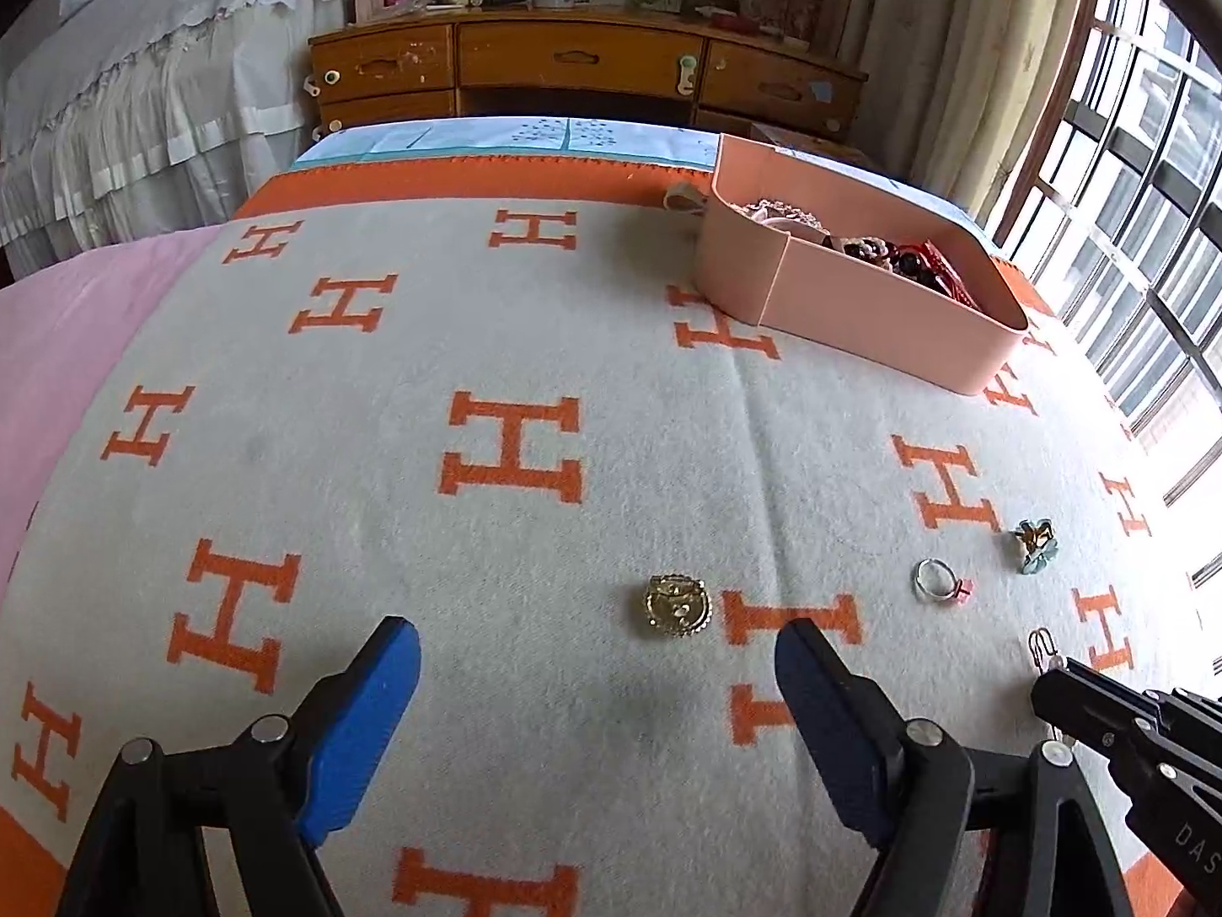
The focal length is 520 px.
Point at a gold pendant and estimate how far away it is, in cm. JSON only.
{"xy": [677, 606], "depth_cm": 13.8}
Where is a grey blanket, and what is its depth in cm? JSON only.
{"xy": [511, 339], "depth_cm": 19.9}
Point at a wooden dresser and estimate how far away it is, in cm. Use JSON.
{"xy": [578, 77], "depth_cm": 79.8}
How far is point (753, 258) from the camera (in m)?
0.19
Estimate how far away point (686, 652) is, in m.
0.14
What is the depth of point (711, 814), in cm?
11.0
